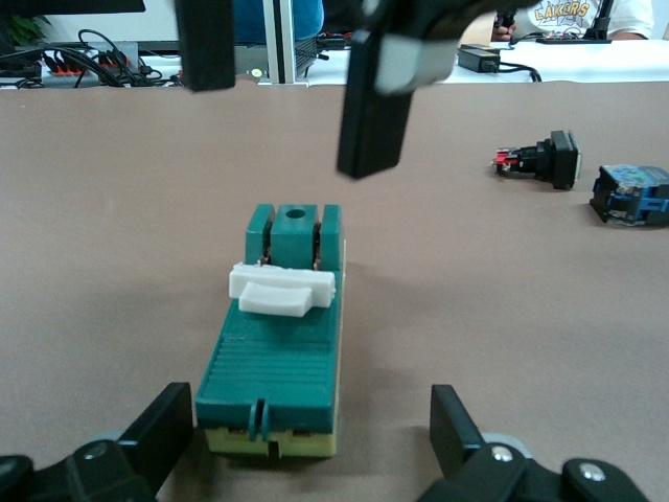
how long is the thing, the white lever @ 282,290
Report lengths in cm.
3.8
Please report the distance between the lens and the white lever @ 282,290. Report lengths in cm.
14.2
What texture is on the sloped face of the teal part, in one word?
Ridged
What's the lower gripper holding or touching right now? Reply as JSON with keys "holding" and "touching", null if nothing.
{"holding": null, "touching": null}
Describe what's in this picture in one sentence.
A teal and cream device with a white lever sits on a brownish table between open black gripper fingers, with another dark robot part overhead, two small components at the right, and cables and a person in the background.
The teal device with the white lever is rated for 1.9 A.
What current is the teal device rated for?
The teal device is rated for 1.9 A.
